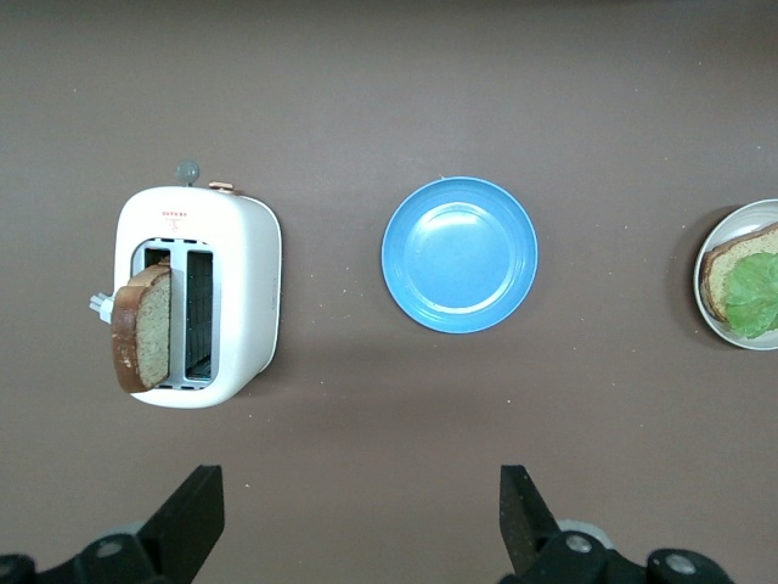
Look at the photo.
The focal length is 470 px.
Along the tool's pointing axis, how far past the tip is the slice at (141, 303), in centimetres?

That'd be 24 centimetres.

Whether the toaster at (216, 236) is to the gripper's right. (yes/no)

No.

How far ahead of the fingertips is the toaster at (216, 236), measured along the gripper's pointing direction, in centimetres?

It's 30 centimetres.

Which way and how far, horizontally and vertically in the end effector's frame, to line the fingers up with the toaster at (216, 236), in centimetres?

It's 16 centimetres to the left and 10 centimetres up in the gripper's frame.

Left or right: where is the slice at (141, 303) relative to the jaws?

From what I can see, left.

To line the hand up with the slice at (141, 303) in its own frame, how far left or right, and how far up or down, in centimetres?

In the gripper's own frame, pointing the fingers straight at the slice at (141, 303) calls for a shift of 20 centimetres to the left and 4 centimetres up.

